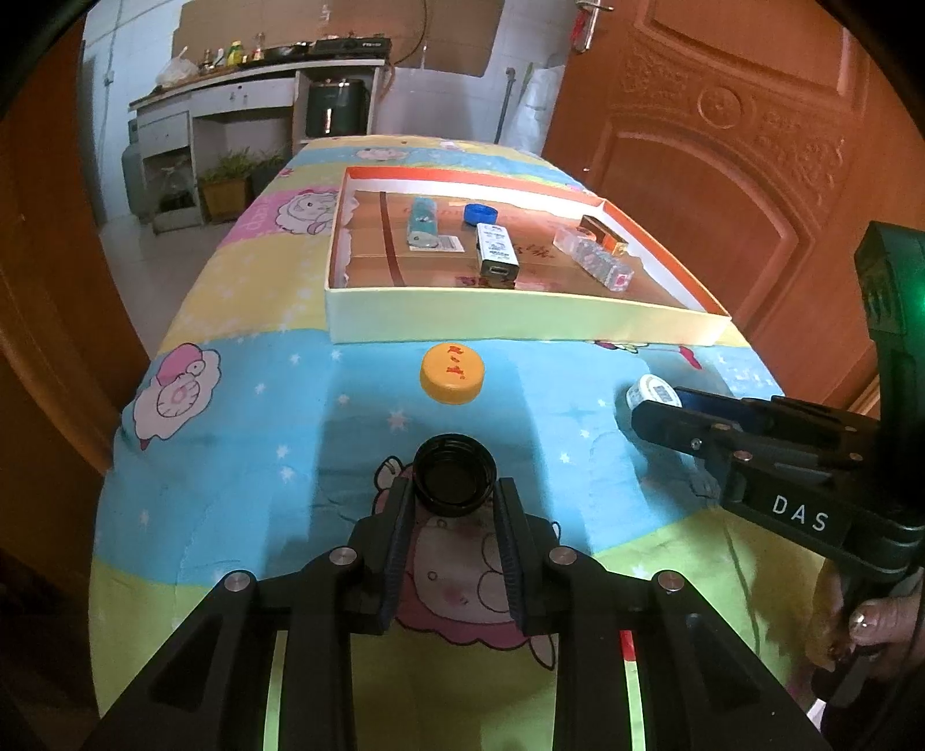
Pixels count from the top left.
Q1. A robot must reject the incorrect claim about distance to the camera. Which does it reject: the blue cap at (477, 212) is nearer or the orange cap at (451, 368) is nearer?
A1. The blue cap is nearer

Q2. Reading the image from its top edge downward, does the orange cap at (451, 368) come before the blue cap at (477, 212)?
A2. No

Q3. For an observer way out past the blue cap at (477, 212) and the orange cap at (451, 368), facing the camera, which would be the foreground object, the blue cap at (477, 212) or the orange cap at (451, 368)?
A3. The blue cap

